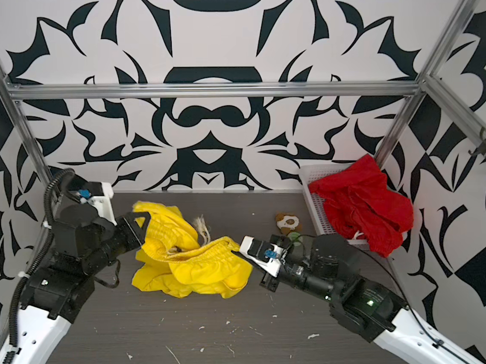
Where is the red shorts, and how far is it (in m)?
(358, 199), 1.072 m
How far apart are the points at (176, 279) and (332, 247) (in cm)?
37.6
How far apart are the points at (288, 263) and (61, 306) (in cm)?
37.7
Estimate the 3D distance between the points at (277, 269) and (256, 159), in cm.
68.7
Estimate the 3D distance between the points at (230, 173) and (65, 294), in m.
0.89
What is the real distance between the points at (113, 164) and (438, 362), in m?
1.06
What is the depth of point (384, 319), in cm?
47.6
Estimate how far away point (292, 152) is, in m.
1.17
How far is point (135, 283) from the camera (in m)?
0.98
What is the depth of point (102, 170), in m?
1.20
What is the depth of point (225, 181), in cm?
125.6
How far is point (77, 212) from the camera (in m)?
0.50
